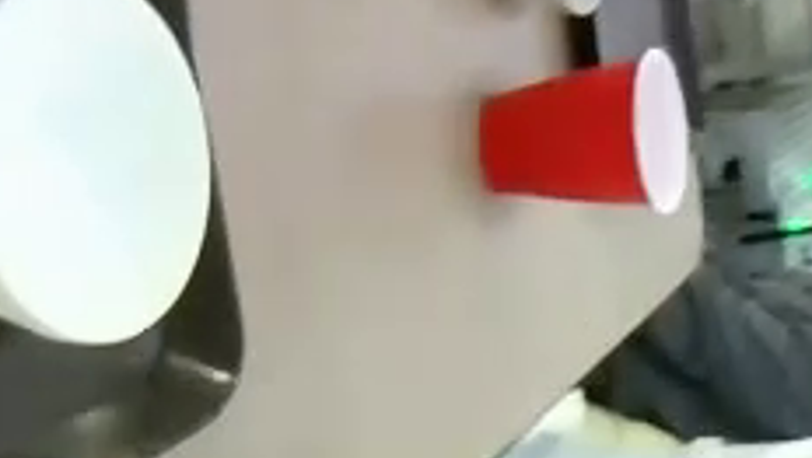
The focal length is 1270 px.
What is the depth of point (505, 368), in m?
0.794
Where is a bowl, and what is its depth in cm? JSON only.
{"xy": [54, 138], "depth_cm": 34.4}
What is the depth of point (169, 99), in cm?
39.1
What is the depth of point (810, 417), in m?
2.014
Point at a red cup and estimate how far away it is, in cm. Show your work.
Position in the image: (593, 138)
Edges: (584, 71), (584, 201)
Apparent size = 201 − 71 = 130 px
Actual size ≈ 7.6 cm
Distance from the camera = focal length × actual size / apparent size = 1270 × 7.6 / 130 = 74.2 cm
